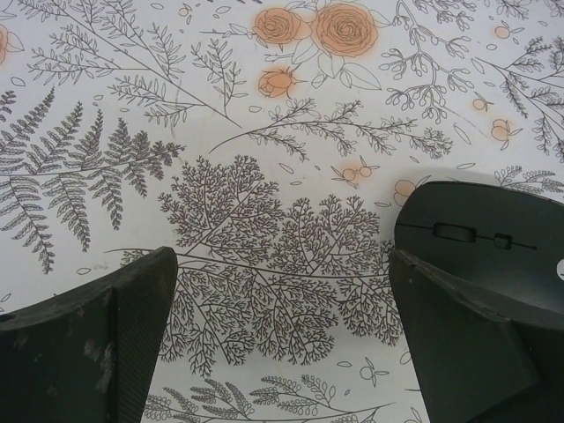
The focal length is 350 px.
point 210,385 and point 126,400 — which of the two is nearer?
point 126,400

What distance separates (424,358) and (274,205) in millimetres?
96

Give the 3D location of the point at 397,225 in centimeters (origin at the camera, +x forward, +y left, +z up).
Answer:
(16.5, -5.7, -0.6)

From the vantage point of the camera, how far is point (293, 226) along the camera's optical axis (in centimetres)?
17.5

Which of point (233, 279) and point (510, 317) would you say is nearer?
point (510, 317)

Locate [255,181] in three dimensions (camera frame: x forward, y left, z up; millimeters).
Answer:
(181, 12, 16)

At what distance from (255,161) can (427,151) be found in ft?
0.311

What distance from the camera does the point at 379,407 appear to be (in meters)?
0.156

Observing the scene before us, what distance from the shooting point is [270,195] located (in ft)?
0.589

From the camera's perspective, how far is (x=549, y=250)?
145 millimetres

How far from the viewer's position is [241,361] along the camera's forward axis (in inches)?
6.26

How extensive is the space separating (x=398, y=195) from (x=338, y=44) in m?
0.097

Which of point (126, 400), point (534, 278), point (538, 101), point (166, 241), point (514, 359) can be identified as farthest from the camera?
point (538, 101)

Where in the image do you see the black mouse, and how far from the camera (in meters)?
(480, 251), 0.148 meters

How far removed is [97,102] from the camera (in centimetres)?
19.0

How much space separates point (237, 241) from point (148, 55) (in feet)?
0.397

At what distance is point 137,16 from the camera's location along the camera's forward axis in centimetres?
20.5

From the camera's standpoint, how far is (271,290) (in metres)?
0.167
